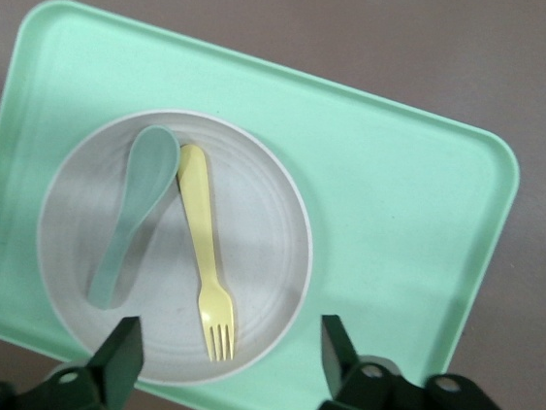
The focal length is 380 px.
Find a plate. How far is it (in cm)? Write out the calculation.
Position in the image: (264, 239)
Edge pixels: (54, 179), (296, 312)
Size in pixels = sqrt((296 - 54)^2 + (312 - 179)^2) = 276 px
Physical size: about 19.4 cm
Depth = focal length * physical size / size in pixels = 380 * 19.4 / 276 = 26.7 cm
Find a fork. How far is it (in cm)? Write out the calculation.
Position in the image: (213, 299)
Edge pixels: (189, 145), (224, 360)
Size in pixels = sqrt((224 - 189)^2 + (360 - 145)^2) = 218 px
Physical size: about 16.2 cm
Depth = focal length * physical size / size in pixels = 380 * 16.2 / 218 = 28.2 cm
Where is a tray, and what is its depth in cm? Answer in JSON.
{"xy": [407, 189], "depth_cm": 27.6}
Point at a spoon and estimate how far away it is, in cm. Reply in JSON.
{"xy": [153, 158], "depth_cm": 26.6}
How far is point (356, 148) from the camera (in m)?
0.276
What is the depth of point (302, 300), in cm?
26.1
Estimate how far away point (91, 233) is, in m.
0.285
